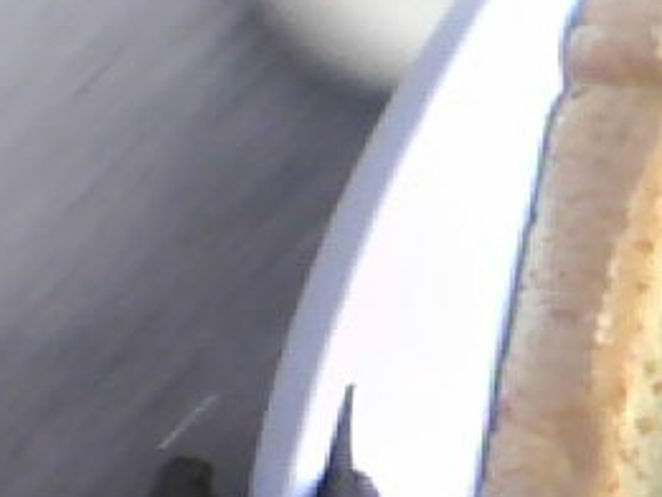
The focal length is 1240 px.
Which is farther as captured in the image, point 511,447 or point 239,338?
point 239,338

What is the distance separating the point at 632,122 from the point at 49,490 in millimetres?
102

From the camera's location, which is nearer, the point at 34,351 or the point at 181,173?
the point at 34,351

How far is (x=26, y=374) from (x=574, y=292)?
0.09 metres

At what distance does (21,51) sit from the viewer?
0.648 feet

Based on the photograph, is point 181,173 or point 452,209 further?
point 181,173

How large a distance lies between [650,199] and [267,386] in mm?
86

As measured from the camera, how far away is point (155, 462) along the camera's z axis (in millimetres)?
201

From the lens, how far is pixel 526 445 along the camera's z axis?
154mm

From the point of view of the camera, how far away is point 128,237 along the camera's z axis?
20.4 cm

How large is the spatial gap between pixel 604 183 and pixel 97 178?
0.09 metres

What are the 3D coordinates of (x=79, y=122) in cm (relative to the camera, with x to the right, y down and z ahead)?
(-4.1, -2.0, 20.2)

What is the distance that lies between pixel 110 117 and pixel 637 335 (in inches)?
3.81

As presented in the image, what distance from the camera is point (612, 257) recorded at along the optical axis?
0.15 meters

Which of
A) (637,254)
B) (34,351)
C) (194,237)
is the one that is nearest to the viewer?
(637,254)

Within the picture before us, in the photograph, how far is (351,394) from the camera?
11.6 centimetres

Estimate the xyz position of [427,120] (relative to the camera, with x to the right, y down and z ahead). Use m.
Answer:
(0.009, -0.012, 0.117)

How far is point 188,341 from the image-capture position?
0.21 m

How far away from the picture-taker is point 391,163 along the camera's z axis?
11.6 cm

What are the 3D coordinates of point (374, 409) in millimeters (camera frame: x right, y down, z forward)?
(5, 19, 147)

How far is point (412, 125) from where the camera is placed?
0.12 metres

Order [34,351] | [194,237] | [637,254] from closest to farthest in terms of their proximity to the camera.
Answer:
[637,254] → [34,351] → [194,237]
